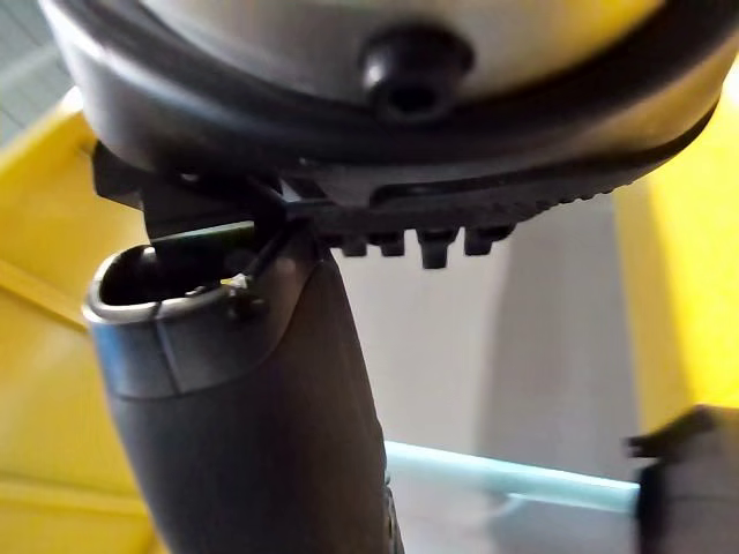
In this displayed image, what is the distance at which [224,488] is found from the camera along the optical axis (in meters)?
0.064

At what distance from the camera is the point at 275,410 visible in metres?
0.062

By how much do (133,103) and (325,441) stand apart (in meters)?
0.069

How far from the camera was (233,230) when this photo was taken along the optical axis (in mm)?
72

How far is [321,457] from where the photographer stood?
7.0 cm

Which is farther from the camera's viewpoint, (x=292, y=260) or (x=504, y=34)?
(x=292, y=260)

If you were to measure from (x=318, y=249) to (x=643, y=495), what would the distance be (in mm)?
224

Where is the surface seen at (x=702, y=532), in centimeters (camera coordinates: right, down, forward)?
(13.3, 10.2, 13.8)

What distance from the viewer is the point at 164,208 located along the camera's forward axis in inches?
2.83

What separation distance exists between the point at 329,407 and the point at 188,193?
0.053m

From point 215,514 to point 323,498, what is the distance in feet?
0.067

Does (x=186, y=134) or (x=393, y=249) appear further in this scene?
(x=393, y=249)

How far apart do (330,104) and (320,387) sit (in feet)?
0.170

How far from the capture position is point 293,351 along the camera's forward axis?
0.210 feet

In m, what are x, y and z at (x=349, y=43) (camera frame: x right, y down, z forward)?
(-0.004, -0.033, 0.048)

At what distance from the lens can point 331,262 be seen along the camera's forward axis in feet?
0.260

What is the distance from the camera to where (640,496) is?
18.9 centimetres

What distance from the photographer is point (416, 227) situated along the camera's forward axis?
7.7 centimetres

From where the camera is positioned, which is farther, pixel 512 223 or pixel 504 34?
pixel 512 223

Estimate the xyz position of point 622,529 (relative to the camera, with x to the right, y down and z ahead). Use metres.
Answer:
(0.152, 0.152, 0.213)
